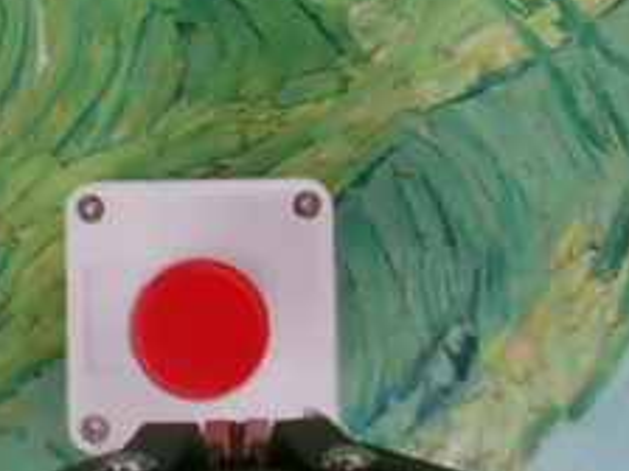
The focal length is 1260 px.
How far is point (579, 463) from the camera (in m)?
0.406
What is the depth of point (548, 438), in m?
0.406
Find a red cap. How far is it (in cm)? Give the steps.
Location: (200, 306)
Endpoints: (137, 360), (263, 298)
Size in pixels = √((263 - 137)² + (360 - 298)²) = 140 px
Physical size ≈ 3.4 cm
Distance from the camera = focal length × physical size / size in pixels = 1260 × 3.4 / 140 = 30.6 cm
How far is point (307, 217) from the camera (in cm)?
34.0
